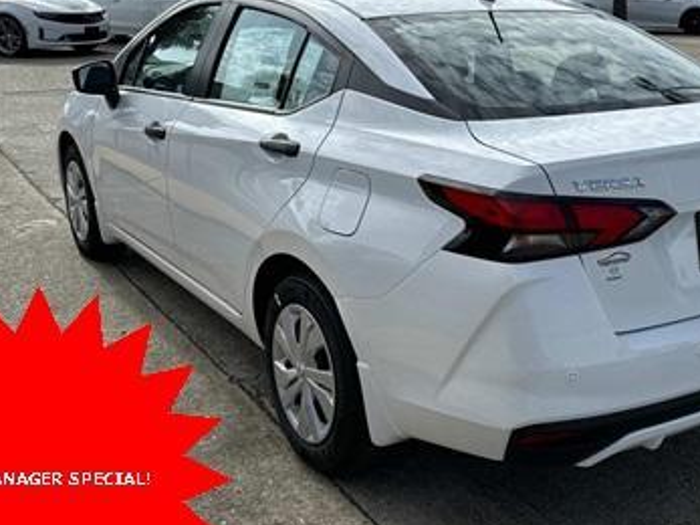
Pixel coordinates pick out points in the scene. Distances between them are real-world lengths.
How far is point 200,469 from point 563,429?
139 centimetres

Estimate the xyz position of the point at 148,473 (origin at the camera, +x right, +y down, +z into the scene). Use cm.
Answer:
(-65, 69, 325)

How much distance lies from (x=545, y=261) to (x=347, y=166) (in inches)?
29.2

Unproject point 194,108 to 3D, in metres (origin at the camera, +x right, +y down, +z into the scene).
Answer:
(-0.60, -0.61, 3.79)

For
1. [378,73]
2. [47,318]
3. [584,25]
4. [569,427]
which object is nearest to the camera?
[569,427]

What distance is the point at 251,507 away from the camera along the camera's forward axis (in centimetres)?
301

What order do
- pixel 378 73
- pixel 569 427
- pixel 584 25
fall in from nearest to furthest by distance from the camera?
pixel 569 427 → pixel 378 73 → pixel 584 25

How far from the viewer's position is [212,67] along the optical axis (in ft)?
12.4

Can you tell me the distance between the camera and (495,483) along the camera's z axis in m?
3.06

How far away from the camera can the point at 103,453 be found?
335 centimetres

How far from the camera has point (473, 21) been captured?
331cm

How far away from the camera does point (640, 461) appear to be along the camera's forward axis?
124 inches

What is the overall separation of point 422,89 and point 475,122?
0.77ft

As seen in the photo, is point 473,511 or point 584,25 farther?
point 584,25

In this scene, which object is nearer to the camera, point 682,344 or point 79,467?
point 682,344

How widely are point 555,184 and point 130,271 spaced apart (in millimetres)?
3323

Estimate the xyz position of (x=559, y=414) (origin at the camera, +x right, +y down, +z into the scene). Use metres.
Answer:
(0.53, 0.38, 2.34)

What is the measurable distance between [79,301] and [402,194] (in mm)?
2670

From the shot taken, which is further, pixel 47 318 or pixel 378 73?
pixel 47 318

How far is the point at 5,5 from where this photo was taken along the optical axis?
50.1 feet

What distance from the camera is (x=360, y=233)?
2.68m

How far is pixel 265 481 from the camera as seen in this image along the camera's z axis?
124 inches

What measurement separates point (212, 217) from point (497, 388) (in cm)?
157
